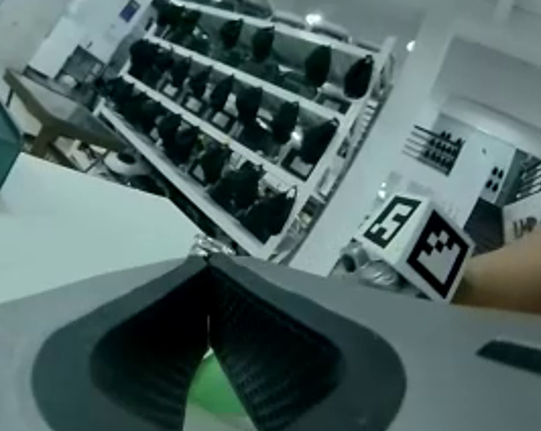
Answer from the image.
depth of the spot at x=458, y=249
A rough figure will do. Answer: 0.3m
From the spot at x=123, y=129, how far is the spot at x=458, y=249? A rough figure will do. Answer: 2.4m
I want the one farther from the camera, the spot at x=9, y=267 or the spot at x=257, y=383. Answer: The spot at x=9, y=267
Is the spot at x=383, y=116 less than 1m away from where the picture was taken? Answer: No
What's the distance from my viewpoint to the spot at x=383, y=5? A rough figure will do. Answer: 2.2m
Distance of the spot at x=149, y=114 from the lens? A rough figure will do. Answer: 2.1m
Please report the distance between the lens and the spot at x=123, y=129. A rough figure will do. Answer: 2.2m
